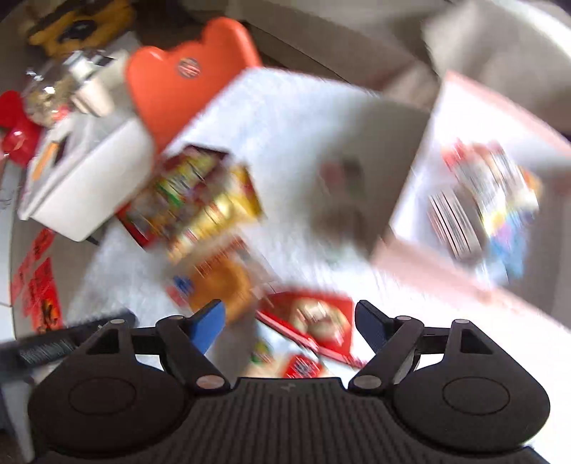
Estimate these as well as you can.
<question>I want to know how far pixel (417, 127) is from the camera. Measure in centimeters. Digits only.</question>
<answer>24</answer>
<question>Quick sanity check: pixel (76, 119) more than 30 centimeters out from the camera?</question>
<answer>yep</answer>
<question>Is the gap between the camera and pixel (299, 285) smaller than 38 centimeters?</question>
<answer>yep</answer>
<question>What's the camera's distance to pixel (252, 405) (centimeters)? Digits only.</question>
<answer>5</answer>
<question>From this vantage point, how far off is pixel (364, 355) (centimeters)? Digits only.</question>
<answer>18</answer>
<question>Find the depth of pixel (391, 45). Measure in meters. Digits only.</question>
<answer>0.44</answer>
